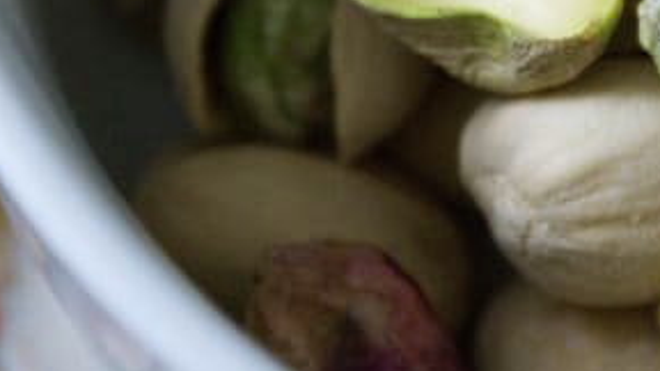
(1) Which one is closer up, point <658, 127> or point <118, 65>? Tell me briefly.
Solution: That would be point <658, 127>.
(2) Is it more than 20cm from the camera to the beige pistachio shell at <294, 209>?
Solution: No
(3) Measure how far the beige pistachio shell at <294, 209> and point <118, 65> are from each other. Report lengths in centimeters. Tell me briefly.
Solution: Roughly 2.4cm.
